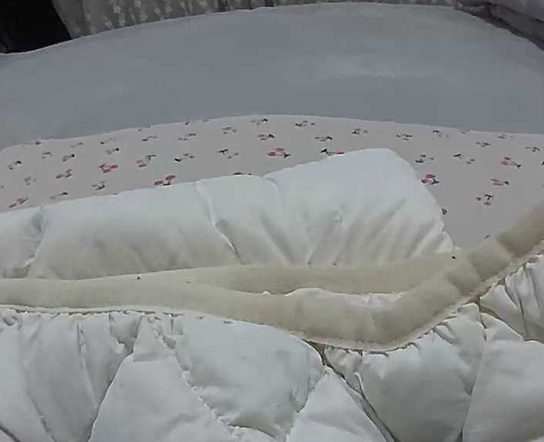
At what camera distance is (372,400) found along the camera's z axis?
0.104 meters

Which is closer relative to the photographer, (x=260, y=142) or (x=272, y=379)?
(x=272, y=379)

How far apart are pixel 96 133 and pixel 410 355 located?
0.374m

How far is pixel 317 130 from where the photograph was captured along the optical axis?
1.129 feet

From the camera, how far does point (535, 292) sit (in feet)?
0.361

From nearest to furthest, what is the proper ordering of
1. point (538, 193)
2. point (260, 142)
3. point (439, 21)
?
1. point (538, 193)
2. point (260, 142)
3. point (439, 21)

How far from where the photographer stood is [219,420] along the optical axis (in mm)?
97

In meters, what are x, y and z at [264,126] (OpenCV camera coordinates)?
(-0.005, -0.072, 0.357)

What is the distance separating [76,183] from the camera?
0.307 metres

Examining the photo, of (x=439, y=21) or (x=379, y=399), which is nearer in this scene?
(x=379, y=399)

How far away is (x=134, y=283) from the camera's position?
0.416 ft

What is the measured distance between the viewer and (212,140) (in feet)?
1.124

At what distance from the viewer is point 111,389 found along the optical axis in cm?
10.3

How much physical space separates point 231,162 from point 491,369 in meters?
0.227

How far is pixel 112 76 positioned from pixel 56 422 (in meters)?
0.597

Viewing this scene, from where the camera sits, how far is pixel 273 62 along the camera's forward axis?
558mm

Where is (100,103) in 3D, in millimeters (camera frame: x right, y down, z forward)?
(-187, -139, 502)

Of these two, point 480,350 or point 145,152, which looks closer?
point 480,350

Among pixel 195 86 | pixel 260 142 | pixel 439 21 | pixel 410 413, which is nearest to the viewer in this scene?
pixel 410 413

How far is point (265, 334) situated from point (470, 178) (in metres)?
0.205

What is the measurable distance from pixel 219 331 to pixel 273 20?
89.9 cm

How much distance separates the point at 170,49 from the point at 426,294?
711 mm

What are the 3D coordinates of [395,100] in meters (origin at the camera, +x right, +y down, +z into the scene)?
(0.109, -0.113, 0.412)
